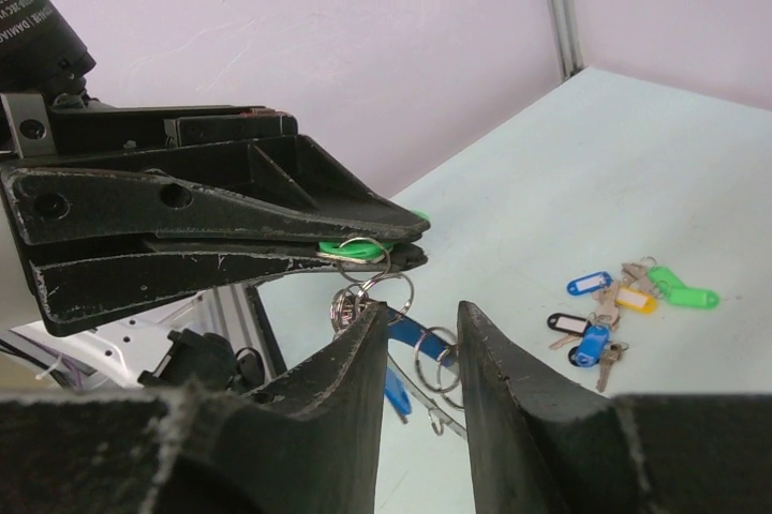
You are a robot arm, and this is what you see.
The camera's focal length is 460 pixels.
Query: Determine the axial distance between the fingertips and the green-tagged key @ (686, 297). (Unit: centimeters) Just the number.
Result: 17.9
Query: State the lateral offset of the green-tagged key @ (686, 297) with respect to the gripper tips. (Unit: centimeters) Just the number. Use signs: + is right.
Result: 26.2
